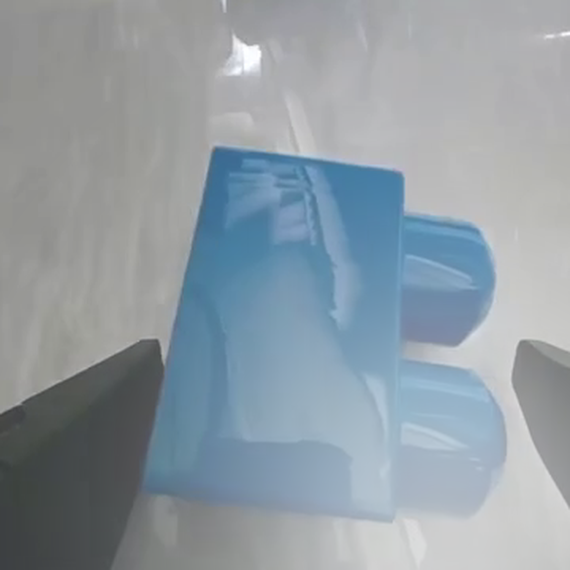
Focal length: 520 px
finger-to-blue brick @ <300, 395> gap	30 mm
